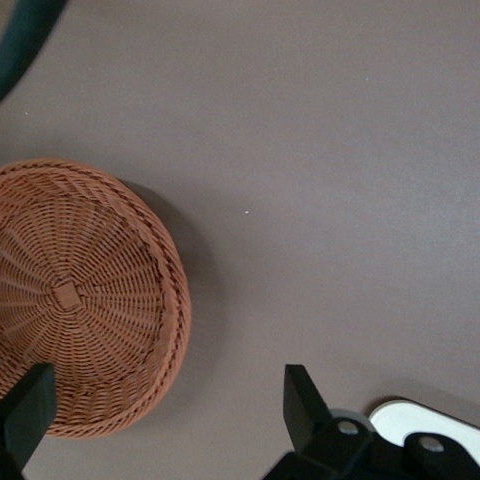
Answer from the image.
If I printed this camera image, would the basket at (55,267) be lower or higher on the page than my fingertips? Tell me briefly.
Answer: In the camera image, the basket at (55,267) appears higher than the fingertips.
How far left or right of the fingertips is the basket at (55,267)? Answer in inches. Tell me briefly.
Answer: About 5.8 inches to the left.
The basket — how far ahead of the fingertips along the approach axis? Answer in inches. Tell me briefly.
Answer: 10.5 inches forward.
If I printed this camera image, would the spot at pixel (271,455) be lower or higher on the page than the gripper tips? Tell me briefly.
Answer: The spot at pixel (271,455) is lower in the camera image.
